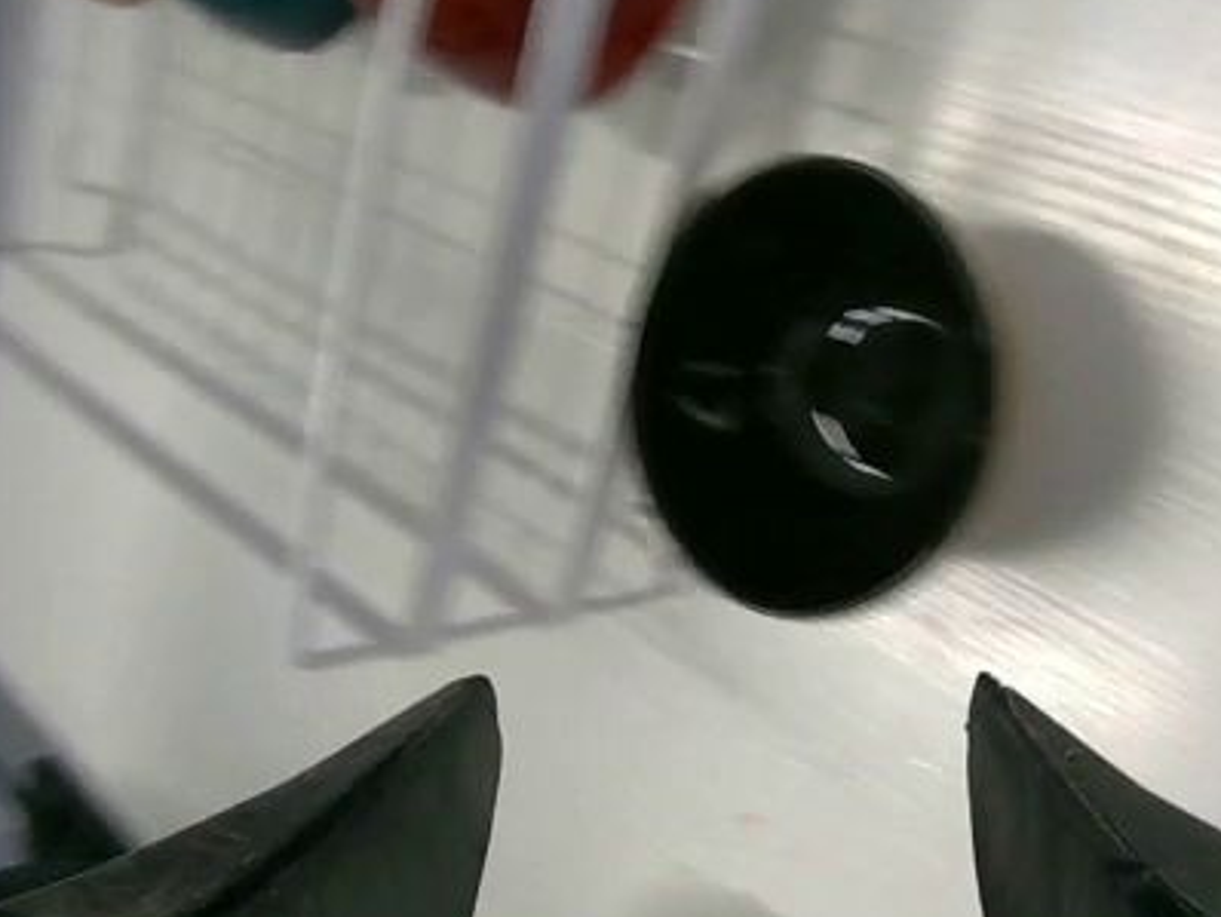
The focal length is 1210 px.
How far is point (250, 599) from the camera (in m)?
0.562
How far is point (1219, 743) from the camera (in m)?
0.301
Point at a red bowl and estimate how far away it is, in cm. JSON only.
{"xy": [461, 44], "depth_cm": 31.6}
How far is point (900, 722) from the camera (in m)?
0.357
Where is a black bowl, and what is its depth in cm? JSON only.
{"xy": [817, 391], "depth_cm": 34.3}
